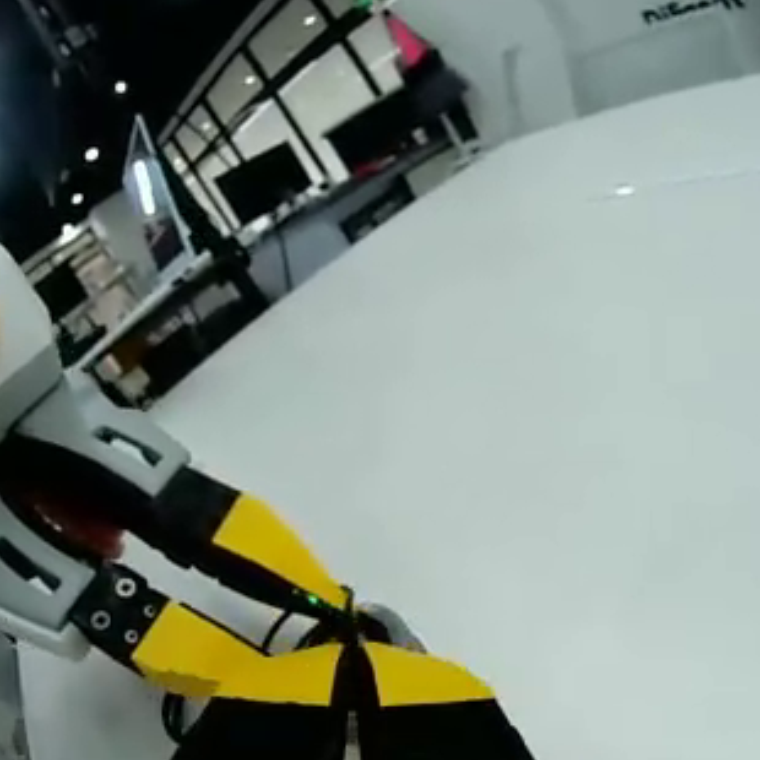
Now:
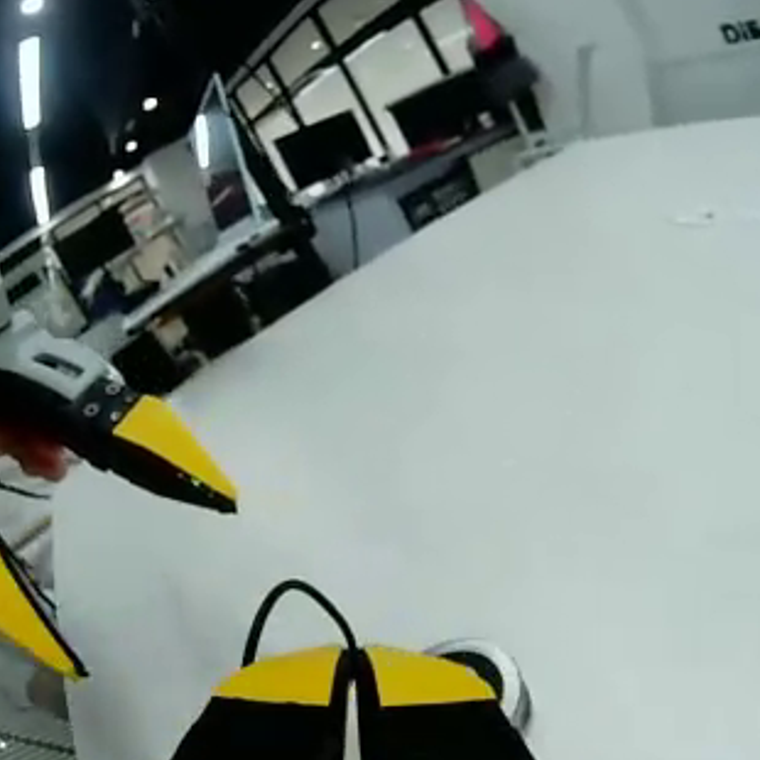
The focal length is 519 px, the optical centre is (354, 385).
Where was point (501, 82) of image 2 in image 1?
[430, 96]
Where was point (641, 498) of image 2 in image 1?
[564, 454]
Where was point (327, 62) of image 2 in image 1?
[261, 96]
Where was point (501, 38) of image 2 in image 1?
[427, 52]
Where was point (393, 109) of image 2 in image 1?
[329, 136]
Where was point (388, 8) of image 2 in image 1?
[317, 36]
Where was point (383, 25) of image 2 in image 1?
[313, 54]
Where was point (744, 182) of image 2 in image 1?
[664, 151]
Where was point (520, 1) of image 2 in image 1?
[443, 13]
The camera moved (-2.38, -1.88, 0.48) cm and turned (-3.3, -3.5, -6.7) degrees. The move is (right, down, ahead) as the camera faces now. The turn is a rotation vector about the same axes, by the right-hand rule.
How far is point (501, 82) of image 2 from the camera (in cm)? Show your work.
In image 1: (430, 96)
Lens distortion: too large to triangulate
Estimated depth ~ 193.5 cm
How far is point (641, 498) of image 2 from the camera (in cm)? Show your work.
In image 1: (564, 454)
Lens distortion: too large to triangulate
Estimated depth ~ 17.9 cm
